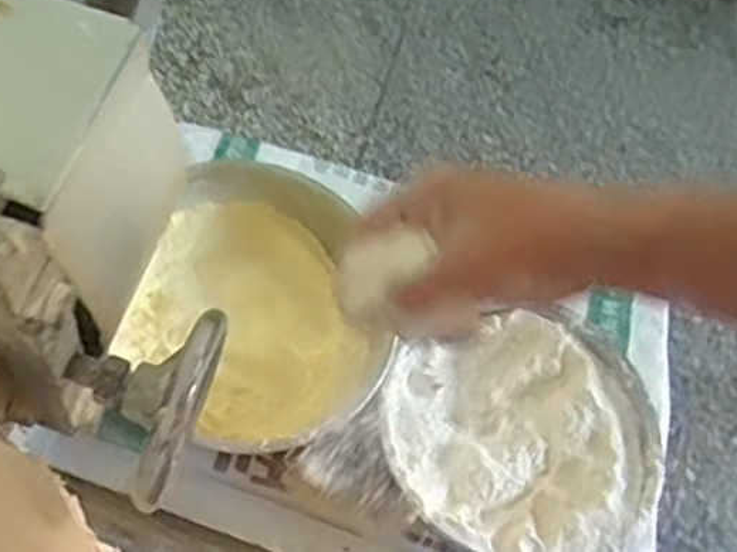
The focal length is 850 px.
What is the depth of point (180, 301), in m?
0.693
